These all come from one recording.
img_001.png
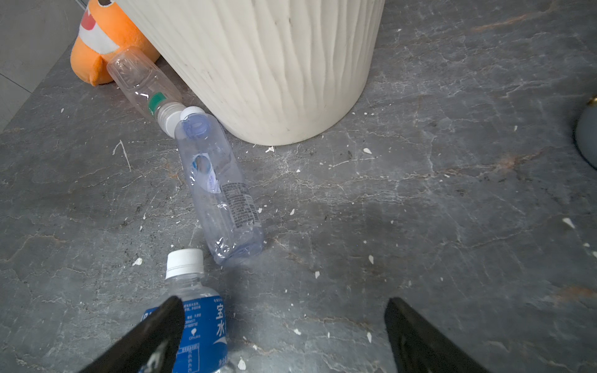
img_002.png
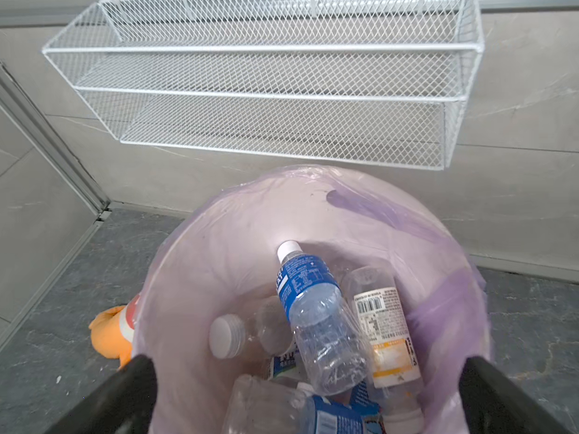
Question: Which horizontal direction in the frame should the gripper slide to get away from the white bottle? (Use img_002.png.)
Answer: left

